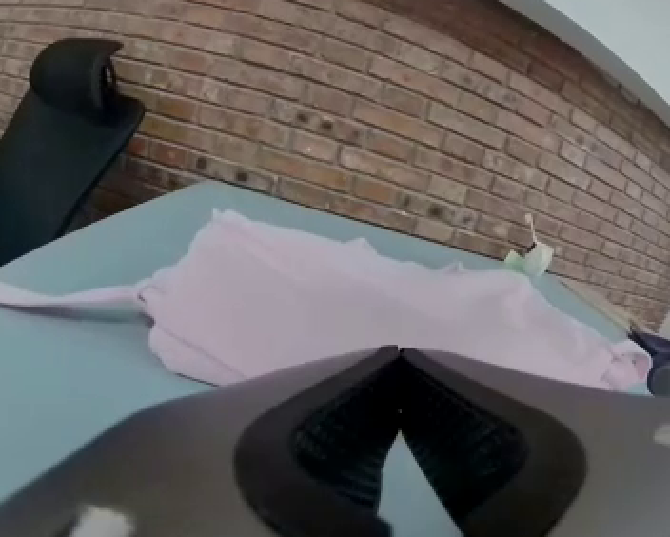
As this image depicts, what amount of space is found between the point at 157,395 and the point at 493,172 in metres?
0.803

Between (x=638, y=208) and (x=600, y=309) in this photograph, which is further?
(x=638, y=208)

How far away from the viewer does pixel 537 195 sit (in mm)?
686

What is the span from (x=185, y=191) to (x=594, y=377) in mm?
742

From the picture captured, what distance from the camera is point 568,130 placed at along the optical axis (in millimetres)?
598

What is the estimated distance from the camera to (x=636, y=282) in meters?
0.827

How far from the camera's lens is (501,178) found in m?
0.669

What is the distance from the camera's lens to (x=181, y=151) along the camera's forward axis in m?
0.663

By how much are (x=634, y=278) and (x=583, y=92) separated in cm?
83.8

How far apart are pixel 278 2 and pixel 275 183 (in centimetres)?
44.6

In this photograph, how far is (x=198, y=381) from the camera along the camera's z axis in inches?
8.30

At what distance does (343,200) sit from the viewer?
0.707 metres

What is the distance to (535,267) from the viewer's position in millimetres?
683

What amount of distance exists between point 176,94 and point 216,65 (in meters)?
0.125

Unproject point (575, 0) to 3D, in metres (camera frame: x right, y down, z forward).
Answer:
(0.549, -0.618, 0.337)

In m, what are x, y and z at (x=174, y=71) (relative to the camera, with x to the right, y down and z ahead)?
(-0.422, -0.459, 0.580)

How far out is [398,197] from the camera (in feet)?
2.294

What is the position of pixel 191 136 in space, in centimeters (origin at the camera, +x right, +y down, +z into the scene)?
(-36.9, -31.1, 64.7)

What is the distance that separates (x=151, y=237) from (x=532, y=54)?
0.945 metres

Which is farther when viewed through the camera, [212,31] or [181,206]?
[212,31]
